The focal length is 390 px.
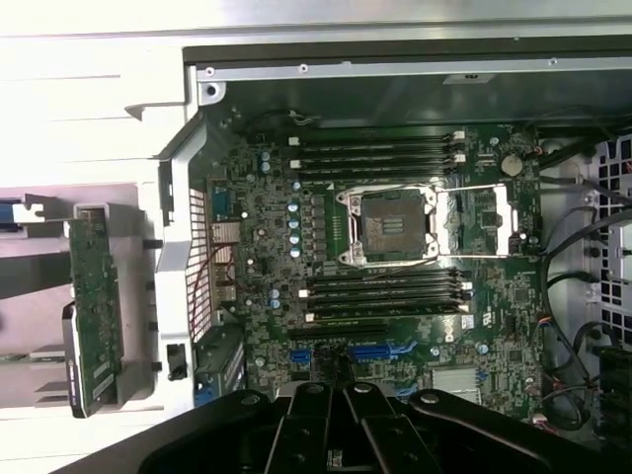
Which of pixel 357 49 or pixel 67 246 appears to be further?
pixel 67 246

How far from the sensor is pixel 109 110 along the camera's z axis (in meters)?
0.37

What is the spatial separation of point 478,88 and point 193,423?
0.26m

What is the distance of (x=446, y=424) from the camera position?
9.3 cm

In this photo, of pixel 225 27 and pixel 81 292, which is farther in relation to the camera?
pixel 225 27

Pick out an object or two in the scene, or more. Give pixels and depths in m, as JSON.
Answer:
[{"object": "motherboard", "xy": [395, 297], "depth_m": 0.359}, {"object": "gpu", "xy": [95, 305], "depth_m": 0.314}, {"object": "open processor socket", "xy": [391, 226], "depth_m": 0.357}]

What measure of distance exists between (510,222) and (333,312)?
16.7 centimetres

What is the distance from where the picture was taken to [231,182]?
0.35 metres

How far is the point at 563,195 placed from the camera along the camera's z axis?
37.6 cm

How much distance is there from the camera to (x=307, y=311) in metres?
0.35

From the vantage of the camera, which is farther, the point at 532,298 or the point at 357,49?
the point at 532,298

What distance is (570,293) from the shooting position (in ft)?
1.25

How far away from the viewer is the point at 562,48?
20.9 centimetres

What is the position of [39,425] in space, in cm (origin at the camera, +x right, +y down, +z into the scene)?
(-26.7, 17.9, 37.4)

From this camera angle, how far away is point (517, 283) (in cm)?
36.4

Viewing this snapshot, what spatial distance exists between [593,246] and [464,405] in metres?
0.36

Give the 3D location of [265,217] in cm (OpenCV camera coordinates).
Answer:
(-4.5, -2.2, 35.5)

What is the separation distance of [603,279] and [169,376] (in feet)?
1.29
